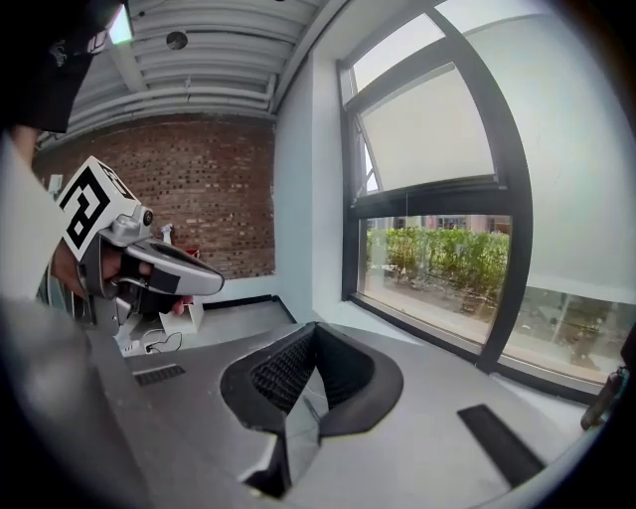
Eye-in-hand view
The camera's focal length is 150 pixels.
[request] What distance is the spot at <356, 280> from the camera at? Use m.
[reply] It's roughly 1.100 m from the lens.
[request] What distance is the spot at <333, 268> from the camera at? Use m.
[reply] It's roughly 1.033 m from the lens.
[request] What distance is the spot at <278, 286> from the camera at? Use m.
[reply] It's roughly 1.847 m from the lens.
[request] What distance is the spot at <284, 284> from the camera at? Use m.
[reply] It's roughly 1.601 m from the lens.
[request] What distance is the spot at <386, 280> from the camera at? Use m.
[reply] It's roughly 0.918 m from the lens.
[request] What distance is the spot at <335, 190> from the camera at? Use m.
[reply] It's roughly 0.977 m from the lens.
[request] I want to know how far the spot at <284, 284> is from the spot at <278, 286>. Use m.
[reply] My estimate is 0.292 m.
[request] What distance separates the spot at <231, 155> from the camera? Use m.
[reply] 1.521 m or so.
